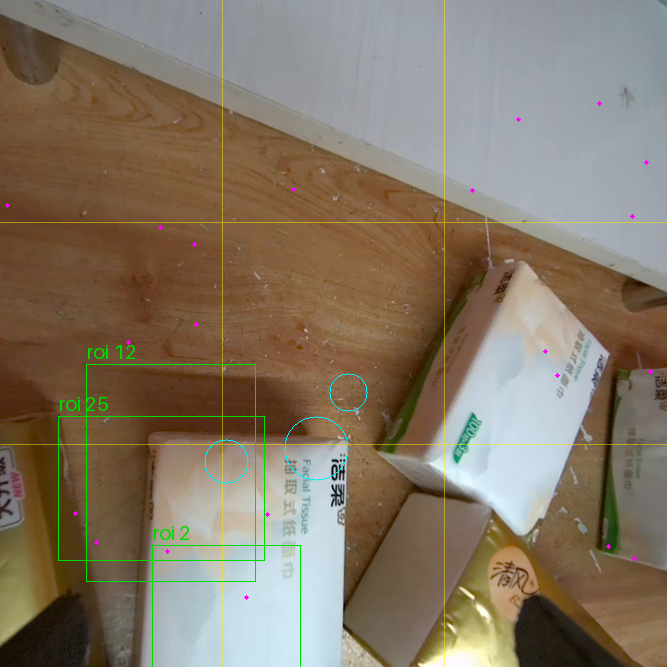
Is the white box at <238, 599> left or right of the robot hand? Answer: left
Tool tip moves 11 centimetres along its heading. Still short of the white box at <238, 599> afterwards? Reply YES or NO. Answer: NO
